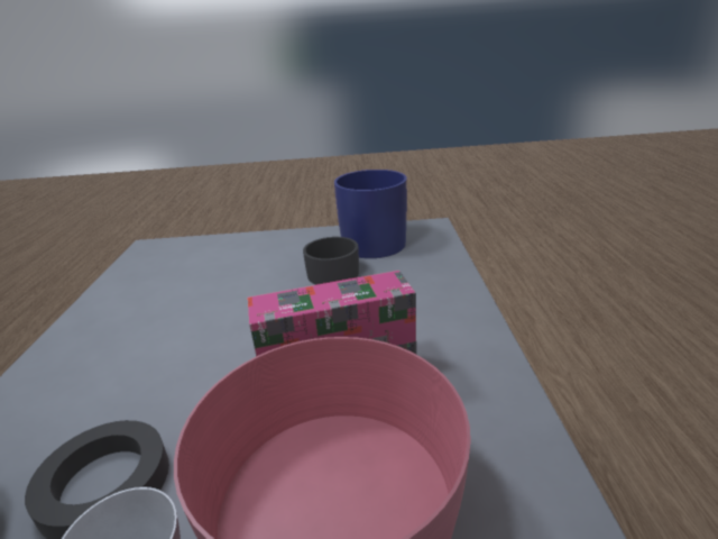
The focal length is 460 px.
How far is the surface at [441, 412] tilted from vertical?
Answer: 5°
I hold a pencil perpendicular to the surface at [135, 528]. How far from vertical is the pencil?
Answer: 79°
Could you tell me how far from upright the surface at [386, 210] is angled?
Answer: 1°
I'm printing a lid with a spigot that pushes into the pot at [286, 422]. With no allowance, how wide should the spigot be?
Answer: 218 mm
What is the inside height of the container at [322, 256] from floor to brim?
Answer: 47 mm
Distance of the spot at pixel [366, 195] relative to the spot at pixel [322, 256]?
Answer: 132 mm
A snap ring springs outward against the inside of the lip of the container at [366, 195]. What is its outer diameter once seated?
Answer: 121 mm
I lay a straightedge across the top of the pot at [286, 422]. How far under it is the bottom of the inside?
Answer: 93 mm
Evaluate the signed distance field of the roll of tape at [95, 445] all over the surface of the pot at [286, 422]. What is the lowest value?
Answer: 59 mm
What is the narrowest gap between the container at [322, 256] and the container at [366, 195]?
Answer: 23 mm
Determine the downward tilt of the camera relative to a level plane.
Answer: 27°
